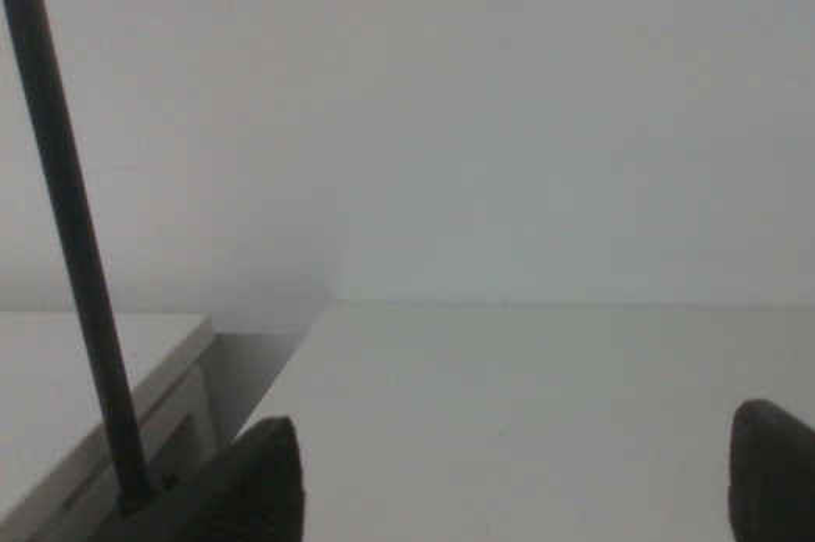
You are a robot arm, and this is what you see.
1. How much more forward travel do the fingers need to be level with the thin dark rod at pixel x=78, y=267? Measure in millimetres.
~284 millimetres
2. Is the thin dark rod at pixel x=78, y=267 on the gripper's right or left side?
left
